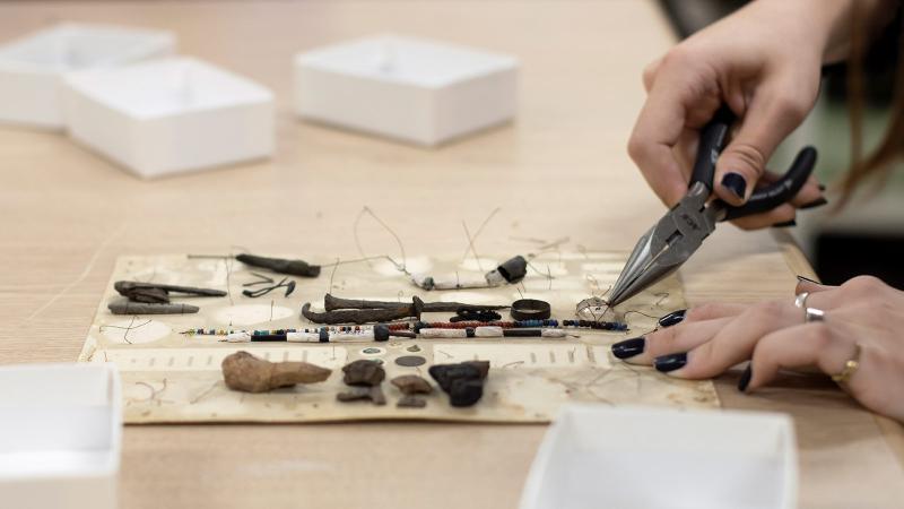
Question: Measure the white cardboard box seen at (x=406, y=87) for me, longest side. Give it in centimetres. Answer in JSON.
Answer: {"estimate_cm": 12.6}

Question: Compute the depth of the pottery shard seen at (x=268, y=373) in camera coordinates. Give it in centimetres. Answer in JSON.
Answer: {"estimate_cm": 69.6}

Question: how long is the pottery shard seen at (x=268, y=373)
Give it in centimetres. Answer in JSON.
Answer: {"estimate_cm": 4.2}

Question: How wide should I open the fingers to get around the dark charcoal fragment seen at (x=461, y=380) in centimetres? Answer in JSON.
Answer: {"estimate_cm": 2.0}

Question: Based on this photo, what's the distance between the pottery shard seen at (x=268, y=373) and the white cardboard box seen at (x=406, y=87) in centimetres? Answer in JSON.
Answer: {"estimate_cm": 32.1}

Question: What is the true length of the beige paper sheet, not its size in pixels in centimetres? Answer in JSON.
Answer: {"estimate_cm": 25.8}

